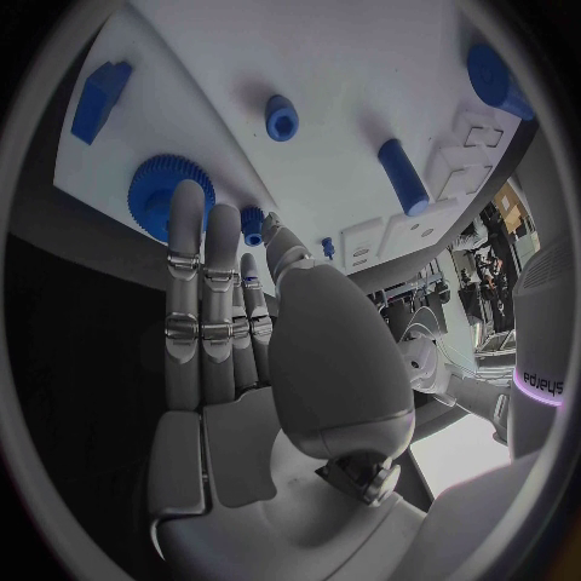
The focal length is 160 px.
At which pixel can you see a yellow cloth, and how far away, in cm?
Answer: I don't see a yellow cloth.
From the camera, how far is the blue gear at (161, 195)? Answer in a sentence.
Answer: The distance between the lens and the blue gear at (161, 195) is 7.2 cm.
